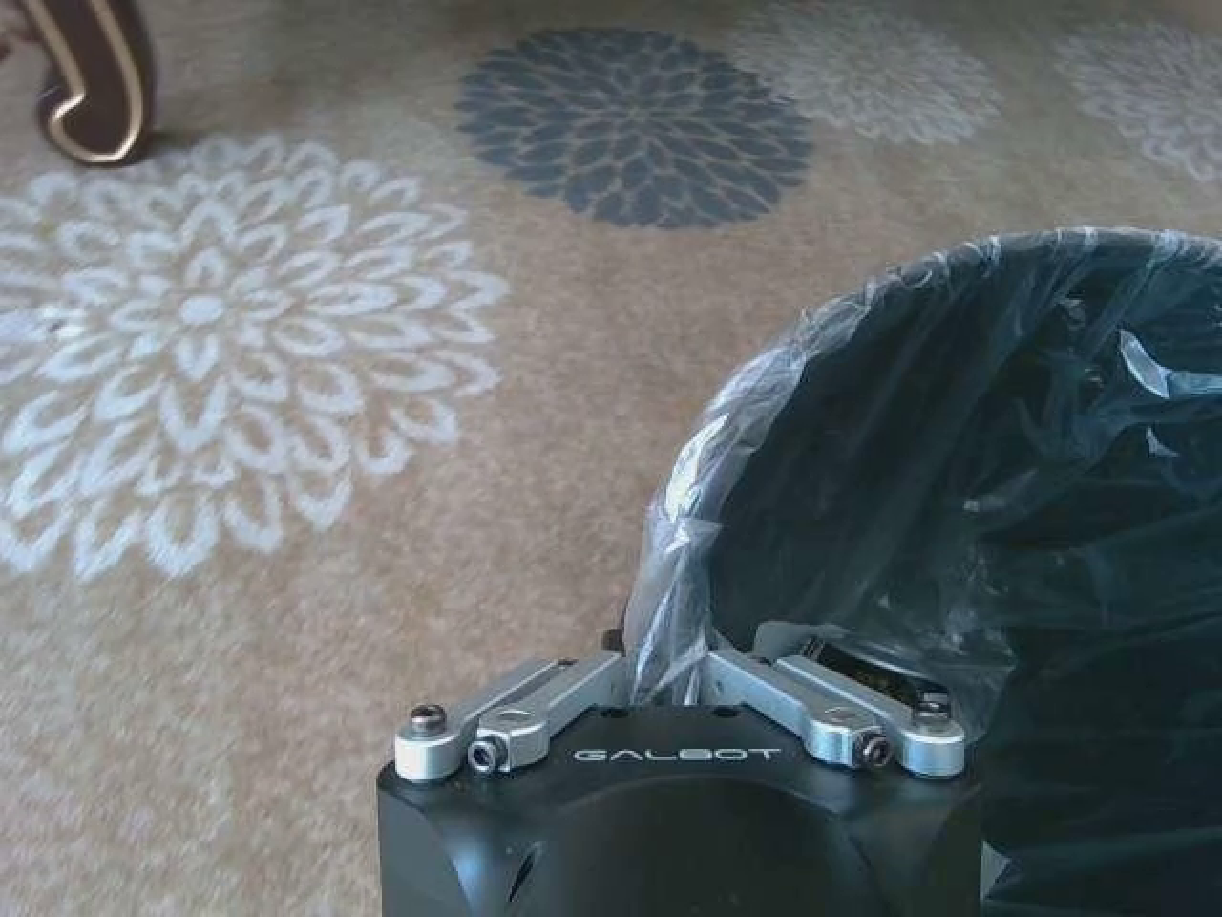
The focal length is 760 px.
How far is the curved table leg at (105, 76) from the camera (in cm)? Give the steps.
Physical size ~ 8.1 cm
Opposite edges: (47, 86), (153, 69)
Apparent size = sqrt((153 - 47)**2 + (86 - 69)**2) = 107 px
Distance = focal length * physical size / apparent size = 760 * 8.1 / 107 = 57.5 cm
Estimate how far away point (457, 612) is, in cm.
45.4
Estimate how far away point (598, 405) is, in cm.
55.9
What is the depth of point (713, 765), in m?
0.116
